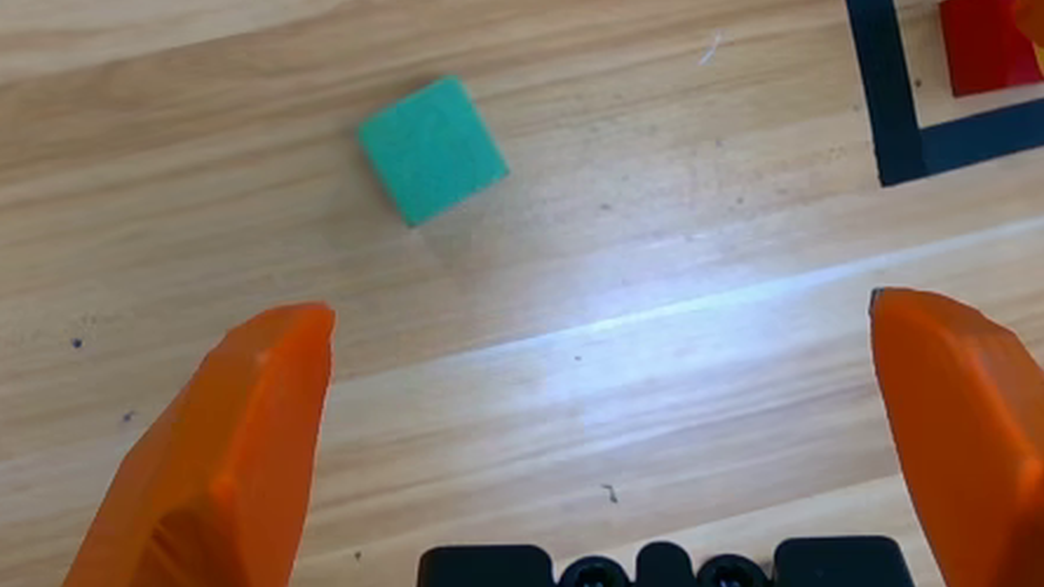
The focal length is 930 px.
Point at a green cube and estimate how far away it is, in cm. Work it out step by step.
Location: (430, 144)
Opposite edges: (380, 179), (481, 123)
Size in the image = sqrt((481 - 380)^2 + (179 - 123)^2) = 115 px
Actual size: about 4.0 cm
Distance from the camera = focal length * actual size / size in the image = 930 * 4.0 / 115 = 32.3 cm
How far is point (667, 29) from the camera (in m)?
0.365
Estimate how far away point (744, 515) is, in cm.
37.9
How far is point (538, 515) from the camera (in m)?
0.372
